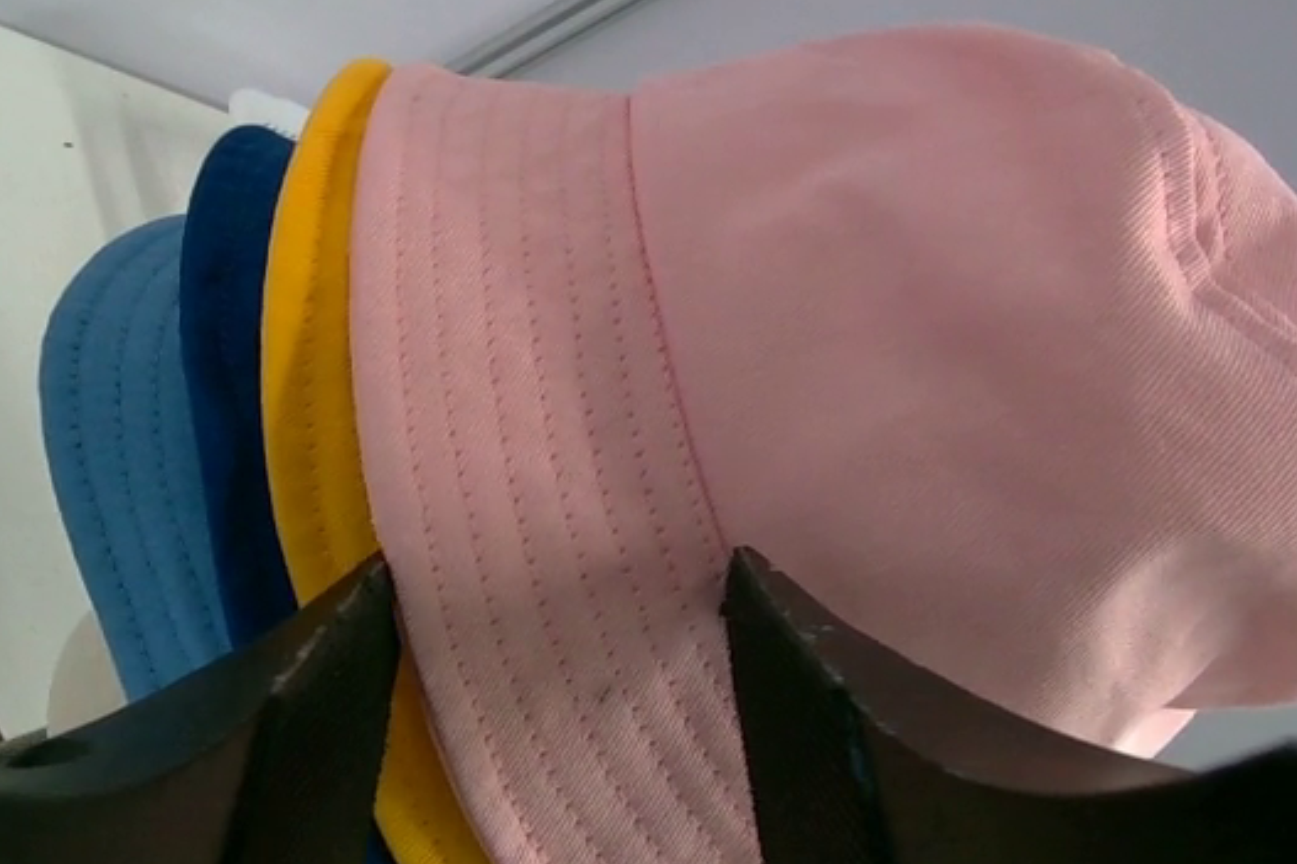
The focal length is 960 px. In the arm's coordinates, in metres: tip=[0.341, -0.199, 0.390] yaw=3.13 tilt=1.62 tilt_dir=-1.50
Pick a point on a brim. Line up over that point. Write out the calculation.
Brim: pixel (550, 540)
Spot straight below the gripper: (560, 564)
Error right in the image: about -0.007 m
Error up in the image: about -0.001 m
Image right, in the arm's axes = (cos(yaw), sin(yaw)) = (cos(3.13), sin(3.13)) = (-1.000, 0.012)
Image up, in the arm's axes = (-sin(yaw), cos(yaw)) = (-0.012, -1.000)
Move = error right * image right + error up * image up = -0.007 * (-1.000, 0.012) + (-0.001) * (-0.012, -1.000) = (0.007, 0.001) m
New position = tip + move = (0.341, -0.199) + (0.007, 0.001) = (0.348, -0.198) m
Distance to move = sqrt(0.007^2 + 0.001^2) = 0.007 m
Lined up before the move (within 0.02 m)? 0.007 < 0.02, so yes
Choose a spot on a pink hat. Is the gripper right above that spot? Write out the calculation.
Pink hat: pixel (933, 318)
Spot straight below the gripper: (560, 564)
Error right in the image: about 0.007 m
Error up in the image: about 0.028 m
Image right, in the arm's axes = (cos(yaw), sin(yaw)) = (cos(3.13), sin(3.13)) = (-1.000, 0.012)
Image up, in the arm's axes = (-sin(yaw), cos(yaw)) = (-0.012, -1.000)
Move = error right * image right + error up * image up = 0.007 * (-1.000, 0.012) + 0.028 * (-0.012, -1.000) = (-0.007, -0.028) m
New position = tip + move = (0.341, -0.199) + (-0.007, -0.028) = (0.334, -0.227) m
Distance to move = sqrt((-0.007)^2 + (-0.028)^2) = 0.029 m
Lined up (within 0.02 m)? 0.029 >= 0.02, so no
